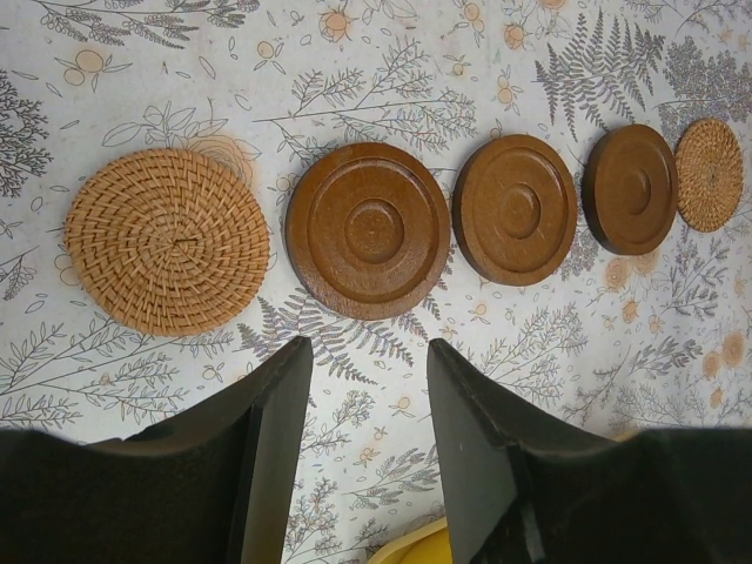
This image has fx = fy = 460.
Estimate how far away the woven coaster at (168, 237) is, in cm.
22.8
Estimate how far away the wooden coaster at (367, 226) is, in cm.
27.7
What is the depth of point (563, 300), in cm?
36.8
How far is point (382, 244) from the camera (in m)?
0.290
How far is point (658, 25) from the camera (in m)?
0.393
